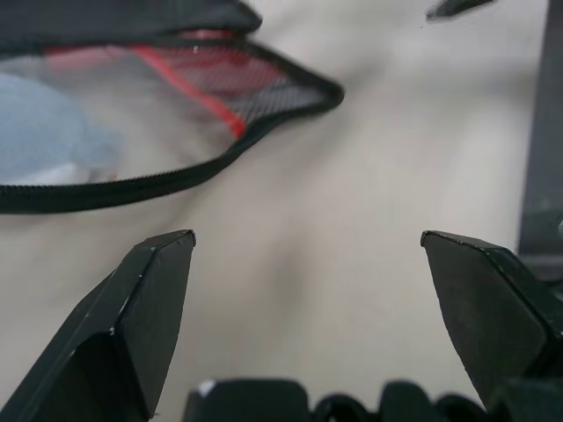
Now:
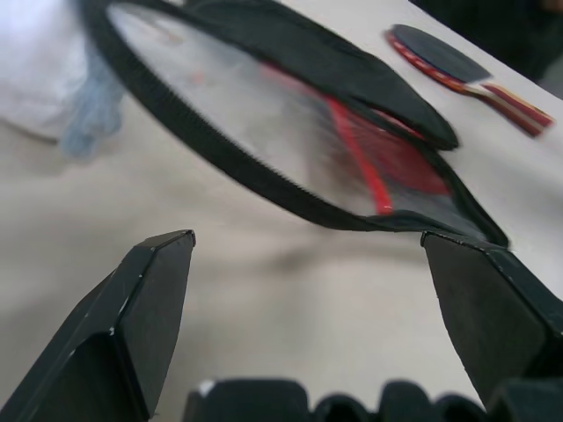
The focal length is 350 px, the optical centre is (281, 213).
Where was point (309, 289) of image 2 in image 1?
[289, 167]
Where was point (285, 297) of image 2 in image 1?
[273, 176]
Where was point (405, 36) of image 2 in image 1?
out of view
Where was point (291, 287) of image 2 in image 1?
[276, 169]
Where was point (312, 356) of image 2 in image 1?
[301, 204]
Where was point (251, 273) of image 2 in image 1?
[245, 169]
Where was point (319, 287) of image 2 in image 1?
[296, 163]
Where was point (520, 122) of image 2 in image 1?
out of view
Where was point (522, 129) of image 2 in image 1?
out of view
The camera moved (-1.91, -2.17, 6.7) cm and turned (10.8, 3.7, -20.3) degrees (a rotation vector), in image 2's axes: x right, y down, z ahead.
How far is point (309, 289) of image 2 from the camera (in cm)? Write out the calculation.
In image 1: (289, 167)
Lens distortion: small
Without the rotation = (289, 167) rotated by (-10.8, -3.7, 20.3) degrees = (271, 234)
Disparity in y = 234 - 289 = -55 px
Pixels from centre = 234 - 213 = 21 px
Depth = (focal length * move down - pixels from centre * move ahead) / disparity = (350 * (-2.17) - 21 * 6.7) / (-55) = (-759.5 - 140.7) / (-55) = -900.2 / (-55) = 16.4 cm
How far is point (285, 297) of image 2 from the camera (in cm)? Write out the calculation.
In image 1: (273, 176)
Lens distortion: small
Without the rotation = (273, 176) rotated by (-10.8, -3.7, 20.3) degrees = (253, 236)
Disparity in y = 236 - 297 = -61 px
Pixels from centre = 236 - 213 = 23 px
Depth = (focal length * move down - pixels from centre * move ahead) / disparity = (350 * (-2.17) - 23 * 6.7) / (-61) = (-759.5 - 154.1) / (-61) = -913.6 / (-61) = 15.0 cm
